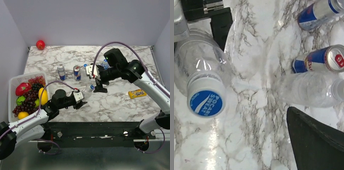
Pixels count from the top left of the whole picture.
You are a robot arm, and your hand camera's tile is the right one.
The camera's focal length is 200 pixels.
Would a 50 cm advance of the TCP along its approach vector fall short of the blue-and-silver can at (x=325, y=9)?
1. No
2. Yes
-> 1
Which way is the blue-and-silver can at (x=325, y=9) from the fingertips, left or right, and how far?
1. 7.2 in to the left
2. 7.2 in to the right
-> 2
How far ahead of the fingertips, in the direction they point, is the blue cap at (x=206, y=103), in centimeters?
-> 0.5 cm
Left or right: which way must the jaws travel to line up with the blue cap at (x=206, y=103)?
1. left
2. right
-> 1
